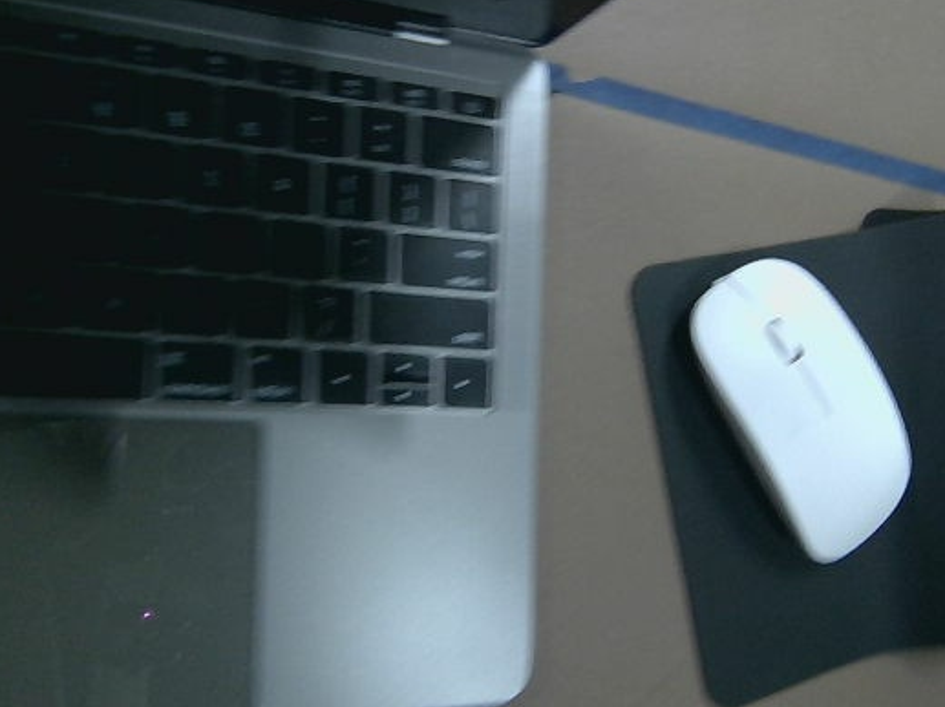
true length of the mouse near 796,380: 108 mm.
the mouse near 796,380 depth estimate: 297 mm.
